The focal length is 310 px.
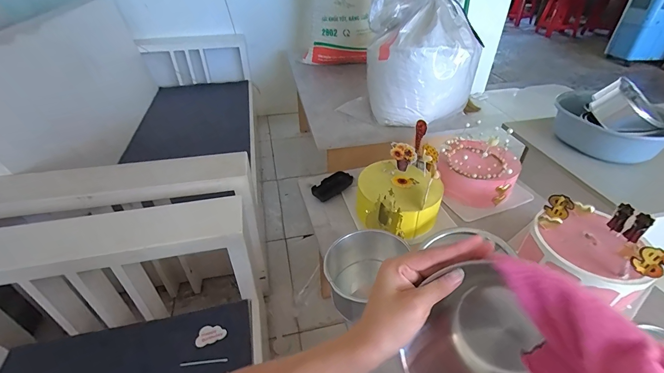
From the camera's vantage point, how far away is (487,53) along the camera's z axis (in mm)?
2230

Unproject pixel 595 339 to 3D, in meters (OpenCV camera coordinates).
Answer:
(0.179, 0.104, 0.213)

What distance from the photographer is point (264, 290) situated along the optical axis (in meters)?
1.095

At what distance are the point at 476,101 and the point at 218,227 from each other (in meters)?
2.227

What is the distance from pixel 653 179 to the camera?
131.5 centimetres

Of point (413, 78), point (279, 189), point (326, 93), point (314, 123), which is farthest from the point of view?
point (279, 189)

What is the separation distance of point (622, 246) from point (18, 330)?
4.392 feet

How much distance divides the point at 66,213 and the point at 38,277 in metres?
0.178

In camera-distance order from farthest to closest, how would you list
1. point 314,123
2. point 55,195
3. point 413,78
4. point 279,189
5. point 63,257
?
point 279,189 > point 314,123 > point 413,78 > point 55,195 > point 63,257

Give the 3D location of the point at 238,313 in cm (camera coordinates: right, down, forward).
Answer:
(-21.6, 29.2, 72.4)

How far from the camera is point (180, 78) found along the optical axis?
173.6 cm

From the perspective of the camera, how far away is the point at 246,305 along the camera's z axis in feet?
2.403

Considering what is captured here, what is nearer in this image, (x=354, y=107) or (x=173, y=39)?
(x=354, y=107)

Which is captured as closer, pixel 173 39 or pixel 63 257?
pixel 63 257

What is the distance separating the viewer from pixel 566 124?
3.416 ft

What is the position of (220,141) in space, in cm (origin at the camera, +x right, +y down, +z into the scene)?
(-56.3, -22.8, 159.2)

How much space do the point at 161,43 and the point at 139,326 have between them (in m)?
1.464

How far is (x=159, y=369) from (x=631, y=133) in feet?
4.476

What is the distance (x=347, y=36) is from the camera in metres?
1.433

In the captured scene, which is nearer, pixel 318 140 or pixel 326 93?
pixel 318 140

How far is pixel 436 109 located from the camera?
39.53 inches

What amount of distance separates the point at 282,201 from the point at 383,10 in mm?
884

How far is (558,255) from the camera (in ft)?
1.683
